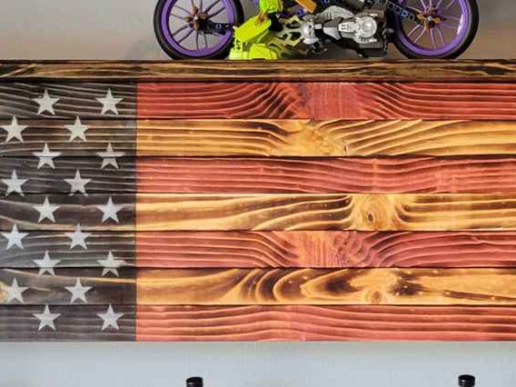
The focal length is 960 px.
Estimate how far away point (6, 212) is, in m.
0.955
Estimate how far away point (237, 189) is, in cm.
95.5
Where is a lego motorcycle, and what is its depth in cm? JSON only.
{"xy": [311, 4], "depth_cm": 96.4}
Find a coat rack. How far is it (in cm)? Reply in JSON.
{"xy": [337, 262], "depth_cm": 95.3}
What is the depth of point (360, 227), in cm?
95.2
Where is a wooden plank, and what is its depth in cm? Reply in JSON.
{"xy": [363, 67], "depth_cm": 93.9}
